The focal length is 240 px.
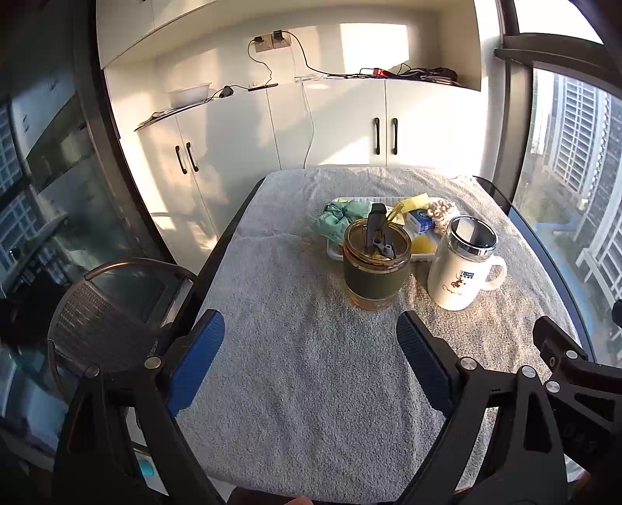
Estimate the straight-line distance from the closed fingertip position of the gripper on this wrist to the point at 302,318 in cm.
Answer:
22.2

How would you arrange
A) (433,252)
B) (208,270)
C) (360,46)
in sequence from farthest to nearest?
(360,46) → (208,270) → (433,252)

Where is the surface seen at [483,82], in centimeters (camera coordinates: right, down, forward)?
(60.9, -57.9, 51.3)

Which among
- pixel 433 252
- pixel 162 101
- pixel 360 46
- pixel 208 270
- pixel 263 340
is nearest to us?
pixel 263 340

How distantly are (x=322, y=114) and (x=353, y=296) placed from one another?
0.628 meters

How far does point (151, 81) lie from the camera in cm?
88.8

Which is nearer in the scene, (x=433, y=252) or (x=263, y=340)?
(x=263, y=340)

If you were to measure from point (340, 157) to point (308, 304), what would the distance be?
60.4 cm

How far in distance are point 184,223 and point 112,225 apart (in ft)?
1.344

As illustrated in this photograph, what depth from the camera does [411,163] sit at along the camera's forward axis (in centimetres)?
77.0

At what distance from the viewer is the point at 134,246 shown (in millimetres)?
1050

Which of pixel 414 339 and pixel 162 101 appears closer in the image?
pixel 414 339

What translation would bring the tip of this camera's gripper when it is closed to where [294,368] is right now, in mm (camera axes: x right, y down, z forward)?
(-19, 120, 153)

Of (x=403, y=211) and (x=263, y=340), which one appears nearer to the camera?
(x=263, y=340)

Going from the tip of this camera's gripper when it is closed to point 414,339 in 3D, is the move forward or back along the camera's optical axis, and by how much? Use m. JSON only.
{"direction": "back", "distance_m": 0.039}

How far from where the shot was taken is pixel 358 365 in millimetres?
275

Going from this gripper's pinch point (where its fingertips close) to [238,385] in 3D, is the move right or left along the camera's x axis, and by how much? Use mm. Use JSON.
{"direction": "left", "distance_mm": 92}

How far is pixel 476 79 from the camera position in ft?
1.761

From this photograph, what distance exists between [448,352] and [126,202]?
134.5 cm

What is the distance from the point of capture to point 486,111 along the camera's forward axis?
57.5 cm

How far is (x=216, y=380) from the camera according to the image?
275 mm

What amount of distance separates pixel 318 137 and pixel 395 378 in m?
0.739

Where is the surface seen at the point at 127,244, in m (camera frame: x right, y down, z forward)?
(-0.960, -0.021, 1.010)

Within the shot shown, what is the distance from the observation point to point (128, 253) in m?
1.022

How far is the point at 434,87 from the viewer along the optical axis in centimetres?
57.2

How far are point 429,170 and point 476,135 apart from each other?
27.3cm

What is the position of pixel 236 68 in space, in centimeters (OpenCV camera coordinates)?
(-35.7, -89.1, 90.8)
